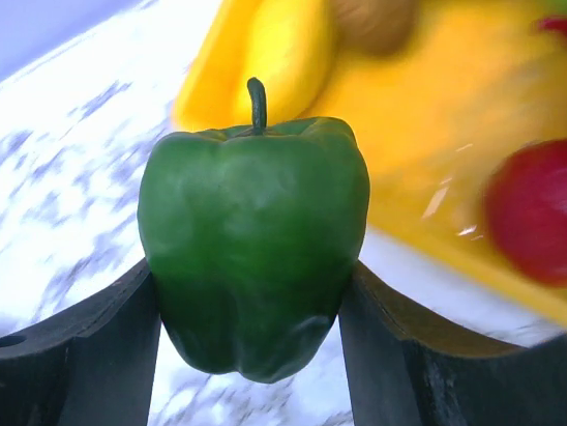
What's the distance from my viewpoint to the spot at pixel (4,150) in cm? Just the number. 46.1
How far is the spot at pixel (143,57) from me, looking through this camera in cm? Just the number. 39.0
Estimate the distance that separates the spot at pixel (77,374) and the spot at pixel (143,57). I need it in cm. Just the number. 37.9
